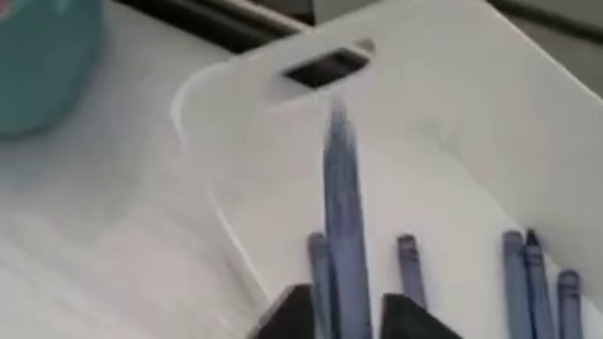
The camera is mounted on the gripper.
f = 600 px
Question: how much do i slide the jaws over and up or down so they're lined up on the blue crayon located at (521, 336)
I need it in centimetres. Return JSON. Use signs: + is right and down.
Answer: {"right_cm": 8.6, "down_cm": 7.8}

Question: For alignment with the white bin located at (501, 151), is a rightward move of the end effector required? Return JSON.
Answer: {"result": true}

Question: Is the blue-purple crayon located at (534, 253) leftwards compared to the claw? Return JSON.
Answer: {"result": false}

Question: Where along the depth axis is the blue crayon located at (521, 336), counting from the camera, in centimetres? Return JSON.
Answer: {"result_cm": 24.9}

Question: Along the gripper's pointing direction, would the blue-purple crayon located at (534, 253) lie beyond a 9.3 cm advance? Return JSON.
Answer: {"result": true}

